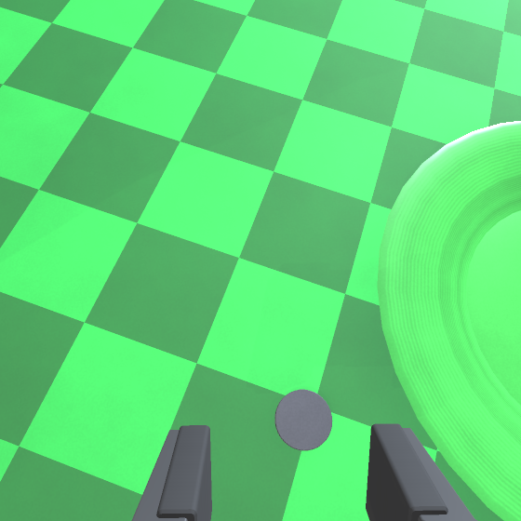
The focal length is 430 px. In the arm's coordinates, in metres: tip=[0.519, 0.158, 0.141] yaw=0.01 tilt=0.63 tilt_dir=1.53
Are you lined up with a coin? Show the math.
Coin: pixel (303, 420)
Where the gripper would land, going straight down: (273, 462)
Offset right in the picture ~ 0.011 m
Offset up in the picture ~ 0.015 m
Picture right, in the arm's axes = (cos(yaw), sin(yaw)) = (cos(0.01), sin(0.01)) = (1.000, 0.010)
Picture up, in the arm's axes = (-sin(yaw), cos(yaw)) = (-0.010, 1.000)
Move = offset right * picture right + offset up * picture up = 0.011 * (1.000, 0.010) + 0.015 * (-0.010, 1.000) = (0.011, 0.015) m
Target = tip + move = (0.519, 0.158) + (0.011, 0.015) = (0.530, 0.173) m
Length of the move = sqrt(0.011**2 + 0.015**2) = 0.019 m
Lined up (within 0.02 m)? 0.019 < 0.02, so yes
